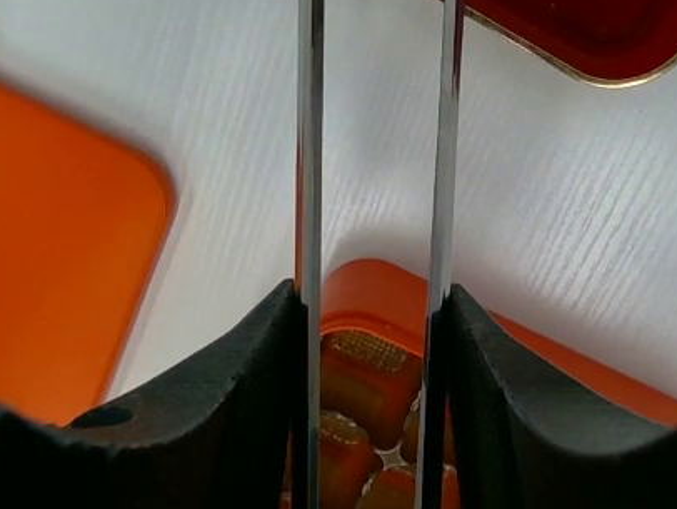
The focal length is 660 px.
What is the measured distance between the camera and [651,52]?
0.22 metres

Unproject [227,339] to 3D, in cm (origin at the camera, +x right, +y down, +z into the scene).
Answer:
(-1.8, 1.4, 10.9)

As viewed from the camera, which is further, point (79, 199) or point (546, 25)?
point (79, 199)

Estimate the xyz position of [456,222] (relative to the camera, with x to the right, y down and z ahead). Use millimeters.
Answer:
(48, -13, 261)

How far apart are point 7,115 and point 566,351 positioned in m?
0.25

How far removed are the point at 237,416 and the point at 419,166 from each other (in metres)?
0.19

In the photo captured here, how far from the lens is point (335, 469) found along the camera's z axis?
0.27m

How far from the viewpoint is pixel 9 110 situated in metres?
0.27

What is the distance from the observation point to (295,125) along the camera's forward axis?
258 millimetres

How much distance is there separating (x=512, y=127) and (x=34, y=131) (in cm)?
19.5

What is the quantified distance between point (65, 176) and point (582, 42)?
21.4 centimetres

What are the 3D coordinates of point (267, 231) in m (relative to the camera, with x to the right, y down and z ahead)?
(-0.029, -0.010, 0.275)

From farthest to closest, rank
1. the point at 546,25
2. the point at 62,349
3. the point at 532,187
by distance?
the point at 62,349 → the point at 532,187 → the point at 546,25

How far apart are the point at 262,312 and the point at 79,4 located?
19.3 centimetres

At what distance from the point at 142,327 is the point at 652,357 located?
0.728 feet

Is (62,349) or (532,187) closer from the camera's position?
(532,187)

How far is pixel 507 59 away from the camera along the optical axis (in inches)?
9.30

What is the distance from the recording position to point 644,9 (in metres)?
0.22

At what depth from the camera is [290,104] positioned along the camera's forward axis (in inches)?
10.04

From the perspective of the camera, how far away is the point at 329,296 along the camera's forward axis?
0.25 metres

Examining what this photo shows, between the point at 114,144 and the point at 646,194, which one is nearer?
the point at 646,194

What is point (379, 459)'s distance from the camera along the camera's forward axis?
251 millimetres

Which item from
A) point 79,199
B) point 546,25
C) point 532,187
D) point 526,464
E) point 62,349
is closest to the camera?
point 526,464
